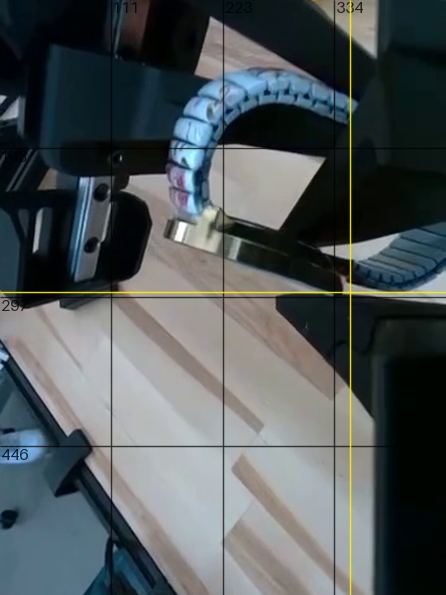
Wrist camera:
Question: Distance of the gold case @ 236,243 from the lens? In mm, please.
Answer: 88 mm

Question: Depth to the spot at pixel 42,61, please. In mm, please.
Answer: 107 mm

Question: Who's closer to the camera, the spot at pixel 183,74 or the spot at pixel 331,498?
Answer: The spot at pixel 183,74

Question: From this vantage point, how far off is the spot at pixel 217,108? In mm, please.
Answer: 86 mm

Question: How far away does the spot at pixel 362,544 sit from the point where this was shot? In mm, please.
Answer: 238 mm

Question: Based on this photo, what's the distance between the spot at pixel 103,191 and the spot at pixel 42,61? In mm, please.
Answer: 43 mm

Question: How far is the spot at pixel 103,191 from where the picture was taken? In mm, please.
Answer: 141 mm

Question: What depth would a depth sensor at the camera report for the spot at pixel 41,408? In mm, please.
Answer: 392 mm

